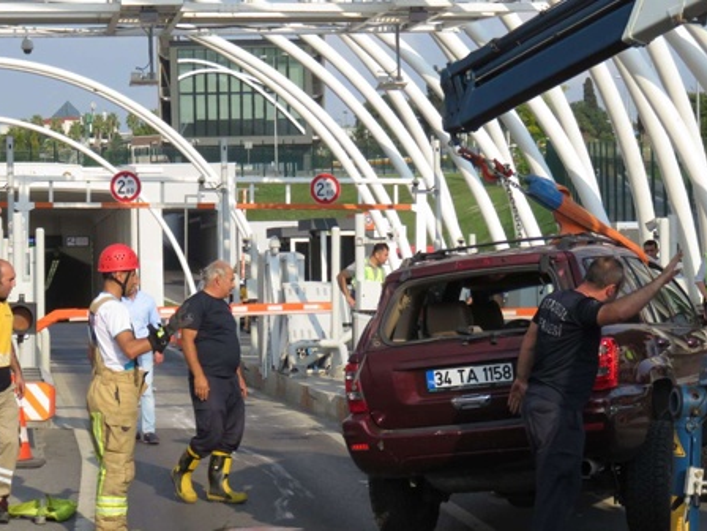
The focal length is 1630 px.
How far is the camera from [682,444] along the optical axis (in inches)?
297

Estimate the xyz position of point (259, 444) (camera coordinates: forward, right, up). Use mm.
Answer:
(16325, -940, -1794)

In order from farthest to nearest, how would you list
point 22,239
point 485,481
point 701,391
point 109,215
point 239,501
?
point 109,215 → point 22,239 → point 239,501 → point 485,481 → point 701,391

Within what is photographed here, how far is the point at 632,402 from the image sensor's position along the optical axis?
9271 millimetres

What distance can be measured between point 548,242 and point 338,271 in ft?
36.9

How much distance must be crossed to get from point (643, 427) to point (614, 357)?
42cm

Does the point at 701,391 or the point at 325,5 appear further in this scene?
the point at 325,5

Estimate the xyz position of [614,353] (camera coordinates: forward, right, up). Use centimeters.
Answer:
(932, 148, -50)

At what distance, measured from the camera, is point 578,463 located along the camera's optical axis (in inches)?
340

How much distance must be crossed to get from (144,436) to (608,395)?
8249 millimetres

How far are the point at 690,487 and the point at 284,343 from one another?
15.7 metres

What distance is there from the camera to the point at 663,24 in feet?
32.6

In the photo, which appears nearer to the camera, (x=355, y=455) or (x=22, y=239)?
(x=355, y=455)

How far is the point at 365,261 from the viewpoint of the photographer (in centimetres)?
2153

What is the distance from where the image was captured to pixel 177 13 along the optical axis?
19904 millimetres

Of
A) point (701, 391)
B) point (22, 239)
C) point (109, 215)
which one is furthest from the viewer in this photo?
point (109, 215)

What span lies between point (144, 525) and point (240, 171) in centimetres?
6198

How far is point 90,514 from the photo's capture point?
1184cm

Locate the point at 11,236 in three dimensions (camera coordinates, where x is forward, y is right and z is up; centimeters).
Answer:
(1910, -402, 34)

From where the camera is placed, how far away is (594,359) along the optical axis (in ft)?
28.9

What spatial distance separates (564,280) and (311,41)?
25005 mm

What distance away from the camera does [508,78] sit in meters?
12.4

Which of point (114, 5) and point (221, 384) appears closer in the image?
point (221, 384)
